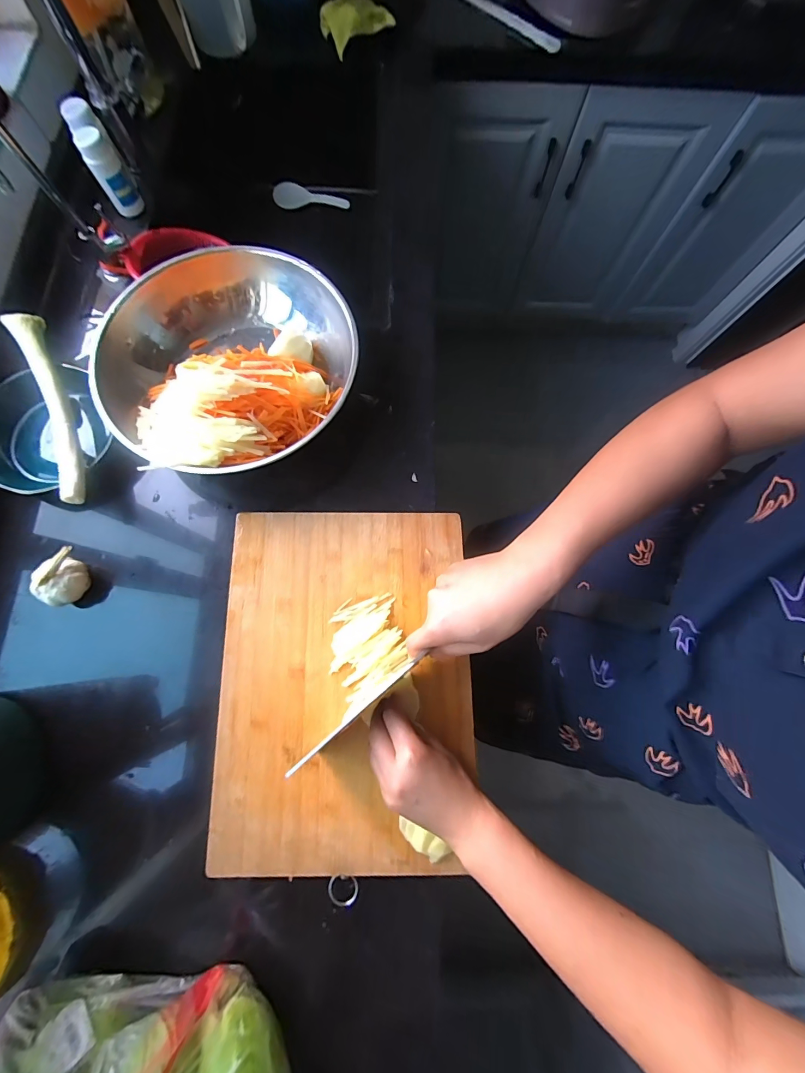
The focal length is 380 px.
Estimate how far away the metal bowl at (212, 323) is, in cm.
47.8
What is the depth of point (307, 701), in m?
0.41
